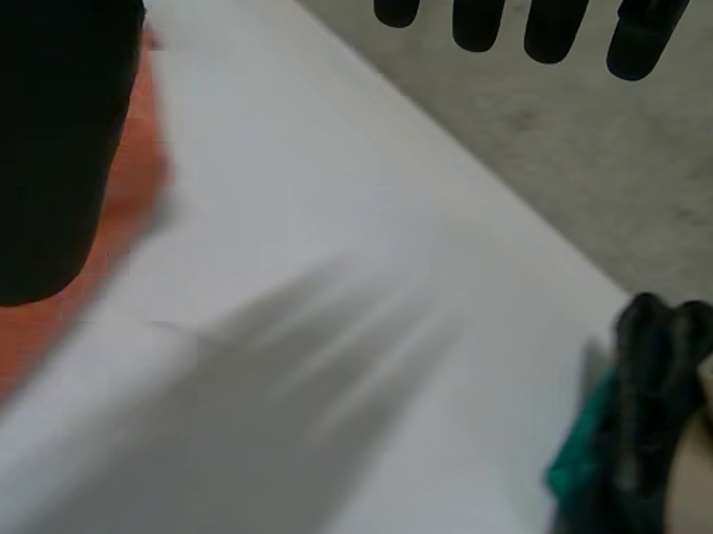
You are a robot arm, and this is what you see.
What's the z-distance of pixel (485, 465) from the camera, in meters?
0.291 m or so.
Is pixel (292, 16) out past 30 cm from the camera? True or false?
True.
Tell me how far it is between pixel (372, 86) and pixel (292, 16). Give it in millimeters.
I get 138 mm.
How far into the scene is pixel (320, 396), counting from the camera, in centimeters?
About 26.4 cm.
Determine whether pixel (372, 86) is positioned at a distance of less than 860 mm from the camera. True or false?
True.
